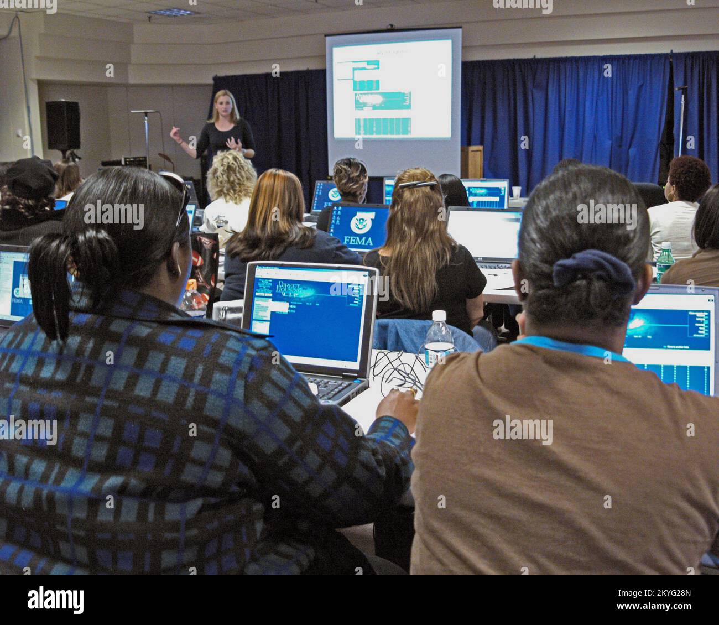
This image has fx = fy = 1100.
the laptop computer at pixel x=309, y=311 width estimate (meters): 0.36
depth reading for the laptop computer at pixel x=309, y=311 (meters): 2.44
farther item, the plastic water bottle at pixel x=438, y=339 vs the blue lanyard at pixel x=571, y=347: plastic water bottle
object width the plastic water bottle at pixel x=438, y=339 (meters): 0.07
